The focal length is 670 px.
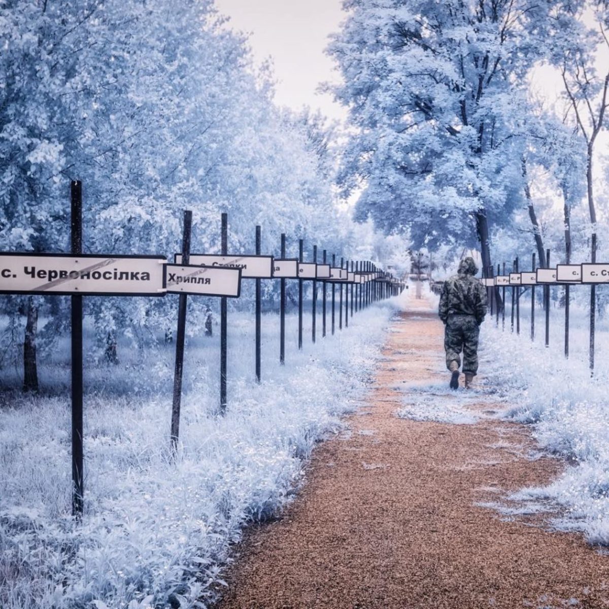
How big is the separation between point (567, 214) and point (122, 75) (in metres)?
29.3

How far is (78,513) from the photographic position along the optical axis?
4.53 meters

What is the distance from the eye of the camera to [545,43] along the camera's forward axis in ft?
90.0

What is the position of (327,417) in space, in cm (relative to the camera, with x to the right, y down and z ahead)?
(30, 144, 860)

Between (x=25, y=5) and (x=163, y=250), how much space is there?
4.10m

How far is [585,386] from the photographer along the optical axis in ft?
31.9

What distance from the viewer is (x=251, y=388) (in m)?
10.1

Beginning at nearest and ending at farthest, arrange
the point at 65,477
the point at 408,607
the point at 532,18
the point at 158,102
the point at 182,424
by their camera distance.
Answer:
the point at 408,607, the point at 65,477, the point at 182,424, the point at 158,102, the point at 532,18

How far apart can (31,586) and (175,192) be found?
28.2 feet

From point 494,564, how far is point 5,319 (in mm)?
23043

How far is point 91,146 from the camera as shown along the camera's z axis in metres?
10.9

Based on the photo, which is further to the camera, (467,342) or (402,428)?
(467,342)

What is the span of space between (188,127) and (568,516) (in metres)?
11.5

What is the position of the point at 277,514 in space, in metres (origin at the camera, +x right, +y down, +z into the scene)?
(-0.21, 1.66, 5.31)

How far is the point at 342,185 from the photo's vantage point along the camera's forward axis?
31.3 m

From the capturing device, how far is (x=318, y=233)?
3466 centimetres

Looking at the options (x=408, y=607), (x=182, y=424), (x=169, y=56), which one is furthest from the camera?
(x=169, y=56)

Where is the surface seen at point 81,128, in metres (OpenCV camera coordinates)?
(-3.46, -2.74, 10.46)

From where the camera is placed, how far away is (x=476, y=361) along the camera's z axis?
12.1m

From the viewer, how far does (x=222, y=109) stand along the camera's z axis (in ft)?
52.3

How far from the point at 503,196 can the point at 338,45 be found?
10.4m

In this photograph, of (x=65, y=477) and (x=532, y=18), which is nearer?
(x=65, y=477)

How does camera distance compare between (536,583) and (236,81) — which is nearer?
(536,583)
